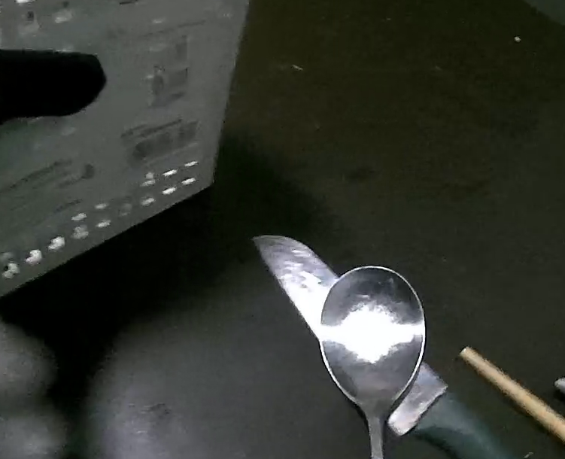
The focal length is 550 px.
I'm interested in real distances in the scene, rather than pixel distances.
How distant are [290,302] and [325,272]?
0.022 meters

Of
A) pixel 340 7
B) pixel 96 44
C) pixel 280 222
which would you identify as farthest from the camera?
pixel 340 7

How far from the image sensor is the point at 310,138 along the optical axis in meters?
0.286

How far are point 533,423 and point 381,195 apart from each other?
128mm

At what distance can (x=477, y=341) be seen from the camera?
224 millimetres

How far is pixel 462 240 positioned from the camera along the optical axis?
26.1 cm

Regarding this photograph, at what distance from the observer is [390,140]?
0.974 feet

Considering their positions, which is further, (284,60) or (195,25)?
(284,60)

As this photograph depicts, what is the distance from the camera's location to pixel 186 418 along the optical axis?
0.182 m

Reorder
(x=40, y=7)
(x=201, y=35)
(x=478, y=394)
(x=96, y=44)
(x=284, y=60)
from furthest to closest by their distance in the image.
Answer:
(x=284, y=60), (x=478, y=394), (x=201, y=35), (x=96, y=44), (x=40, y=7)

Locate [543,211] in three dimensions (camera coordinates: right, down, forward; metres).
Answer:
(0.143, -0.014, 0.288)

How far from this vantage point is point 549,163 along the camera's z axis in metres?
0.319

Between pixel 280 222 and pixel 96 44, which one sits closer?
pixel 96 44

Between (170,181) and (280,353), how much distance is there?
0.083 metres

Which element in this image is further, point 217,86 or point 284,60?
point 284,60

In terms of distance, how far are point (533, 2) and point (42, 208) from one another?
1106 mm

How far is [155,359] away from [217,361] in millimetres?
23

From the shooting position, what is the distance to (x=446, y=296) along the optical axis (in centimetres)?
23.7

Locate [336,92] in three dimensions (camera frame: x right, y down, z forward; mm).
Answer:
(29, -80, 317)

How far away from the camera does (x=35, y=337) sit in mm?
193

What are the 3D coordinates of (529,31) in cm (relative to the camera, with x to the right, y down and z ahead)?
(20.6, -18.5, 44.1)

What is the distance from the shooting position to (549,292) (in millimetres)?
250

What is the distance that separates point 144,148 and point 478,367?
157mm
